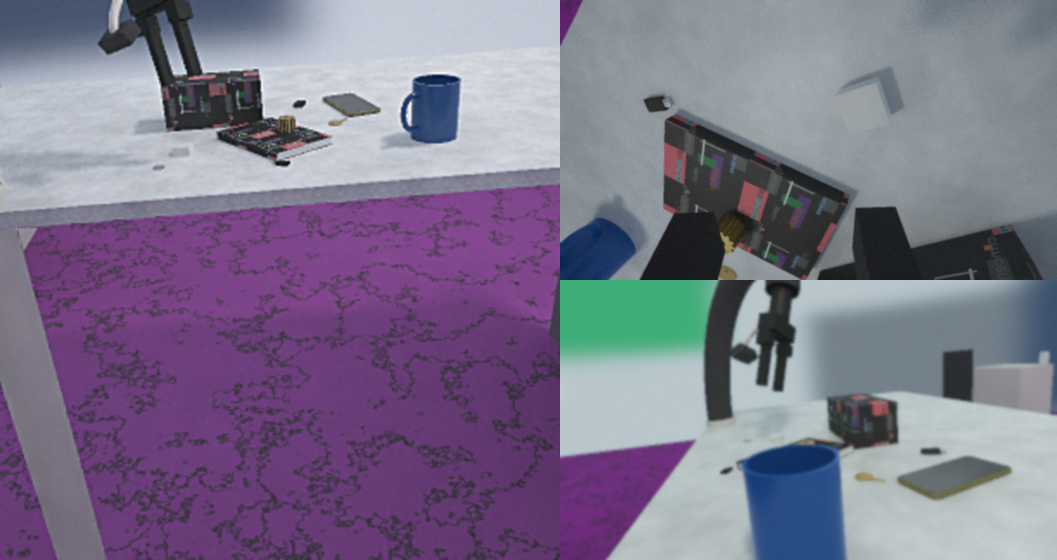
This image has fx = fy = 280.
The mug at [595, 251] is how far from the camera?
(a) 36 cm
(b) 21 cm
a

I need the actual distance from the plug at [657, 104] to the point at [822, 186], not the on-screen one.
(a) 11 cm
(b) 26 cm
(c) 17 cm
c

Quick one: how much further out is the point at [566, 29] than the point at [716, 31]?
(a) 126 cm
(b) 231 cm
a

